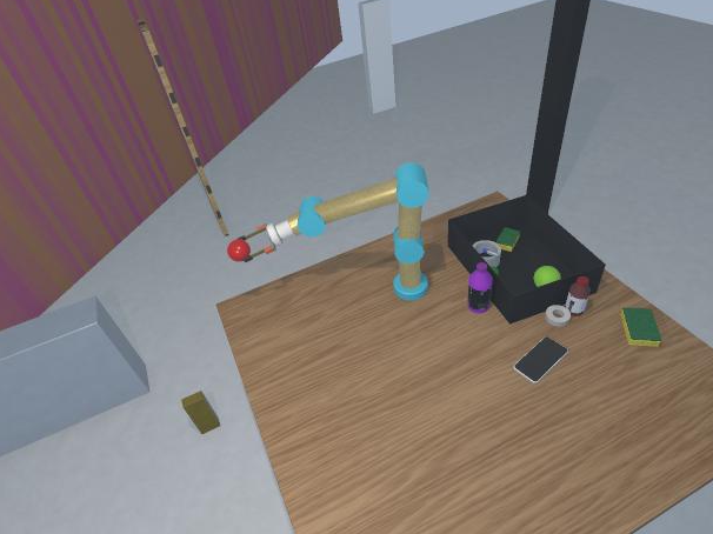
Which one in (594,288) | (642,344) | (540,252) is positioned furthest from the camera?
(540,252)

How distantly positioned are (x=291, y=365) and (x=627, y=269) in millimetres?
2054

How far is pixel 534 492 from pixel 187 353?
193.8 cm

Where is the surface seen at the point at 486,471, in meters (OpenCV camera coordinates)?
(0.303, 0.477, 1.092)

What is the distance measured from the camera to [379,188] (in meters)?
1.292

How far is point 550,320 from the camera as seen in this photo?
1374 mm

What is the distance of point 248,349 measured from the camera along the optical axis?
1442 mm

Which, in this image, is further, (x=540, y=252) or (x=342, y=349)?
(x=540, y=252)

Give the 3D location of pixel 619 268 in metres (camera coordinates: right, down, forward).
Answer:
(1.435, 0.010, 2.565)

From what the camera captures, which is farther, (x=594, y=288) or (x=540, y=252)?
(x=540, y=252)

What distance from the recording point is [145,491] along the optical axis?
1961 mm

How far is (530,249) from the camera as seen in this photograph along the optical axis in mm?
1616

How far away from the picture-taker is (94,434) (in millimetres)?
2189

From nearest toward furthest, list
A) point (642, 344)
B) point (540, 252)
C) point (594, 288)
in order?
point (642, 344)
point (594, 288)
point (540, 252)

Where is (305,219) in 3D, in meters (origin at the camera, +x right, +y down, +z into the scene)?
(-0.152, -0.141, 1.388)

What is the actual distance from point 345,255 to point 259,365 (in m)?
0.523

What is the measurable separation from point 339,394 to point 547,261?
0.824 m

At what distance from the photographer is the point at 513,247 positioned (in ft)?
5.343

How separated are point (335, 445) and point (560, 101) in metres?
2.102

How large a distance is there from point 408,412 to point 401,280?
43.6cm

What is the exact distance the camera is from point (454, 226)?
1.572m

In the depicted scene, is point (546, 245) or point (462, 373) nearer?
point (462, 373)

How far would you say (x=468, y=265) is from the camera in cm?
155.4
